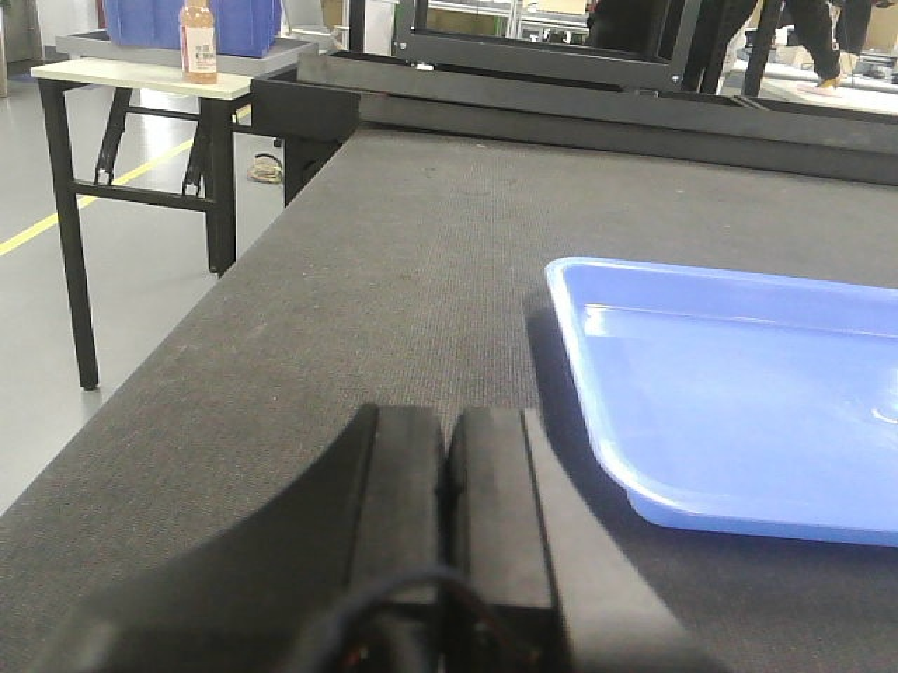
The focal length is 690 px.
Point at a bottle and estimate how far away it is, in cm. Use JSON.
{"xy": [198, 39], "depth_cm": 125.3}
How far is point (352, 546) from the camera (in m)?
0.07
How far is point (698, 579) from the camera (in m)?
0.28
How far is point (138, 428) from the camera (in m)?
0.33
